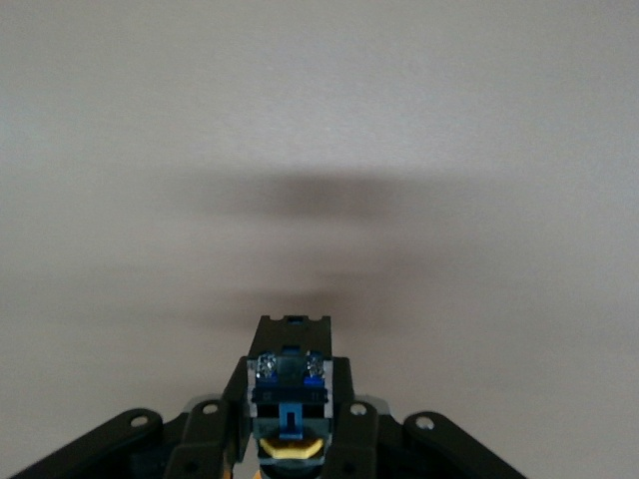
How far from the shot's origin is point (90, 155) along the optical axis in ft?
0.868

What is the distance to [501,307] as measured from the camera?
0.909ft

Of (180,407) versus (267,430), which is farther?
(180,407)

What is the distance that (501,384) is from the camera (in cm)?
28.9

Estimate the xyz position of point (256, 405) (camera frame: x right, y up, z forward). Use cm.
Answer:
(-2.3, -5.7, 13.3)

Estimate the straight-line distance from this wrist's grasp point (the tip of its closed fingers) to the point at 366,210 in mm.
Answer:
137

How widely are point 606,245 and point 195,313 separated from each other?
0.296 metres

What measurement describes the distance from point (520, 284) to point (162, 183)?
0.859ft

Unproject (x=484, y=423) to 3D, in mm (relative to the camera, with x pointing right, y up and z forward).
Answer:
(126, -141, 297)

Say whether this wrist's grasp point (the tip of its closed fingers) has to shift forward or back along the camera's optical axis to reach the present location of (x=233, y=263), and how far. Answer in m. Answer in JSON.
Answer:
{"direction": "forward", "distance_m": 0.113}

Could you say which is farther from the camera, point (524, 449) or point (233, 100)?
point (524, 449)

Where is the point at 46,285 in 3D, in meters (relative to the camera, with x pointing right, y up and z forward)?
(-0.206, -0.034, 0.286)

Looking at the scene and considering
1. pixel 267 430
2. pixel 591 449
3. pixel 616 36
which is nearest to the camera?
pixel 267 430

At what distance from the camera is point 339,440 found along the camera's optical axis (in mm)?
100

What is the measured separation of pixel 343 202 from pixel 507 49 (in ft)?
0.464

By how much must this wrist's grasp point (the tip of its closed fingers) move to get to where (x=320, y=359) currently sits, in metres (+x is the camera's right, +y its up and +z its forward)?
(0.010, 0.018, -0.028)

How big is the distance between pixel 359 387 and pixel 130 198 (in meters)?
0.218

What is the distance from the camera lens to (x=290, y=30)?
9.61 inches

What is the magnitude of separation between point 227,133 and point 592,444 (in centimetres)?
36.0

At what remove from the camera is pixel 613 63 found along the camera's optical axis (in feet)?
0.793

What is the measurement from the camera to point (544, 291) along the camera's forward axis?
10.77 inches

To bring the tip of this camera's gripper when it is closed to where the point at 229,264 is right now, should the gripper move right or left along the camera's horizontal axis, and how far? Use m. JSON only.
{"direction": "left", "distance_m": 0.056}

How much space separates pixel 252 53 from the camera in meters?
0.248

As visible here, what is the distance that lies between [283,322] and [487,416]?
0.221m

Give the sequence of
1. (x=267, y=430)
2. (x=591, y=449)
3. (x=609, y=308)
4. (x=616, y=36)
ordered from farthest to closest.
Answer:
(x=591, y=449) > (x=609, y=308) > (x=616, y=36) > (x=267, y=430)

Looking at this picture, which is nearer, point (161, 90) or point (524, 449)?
point (161, 90)

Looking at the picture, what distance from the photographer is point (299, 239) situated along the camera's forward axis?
27.2 centimetres
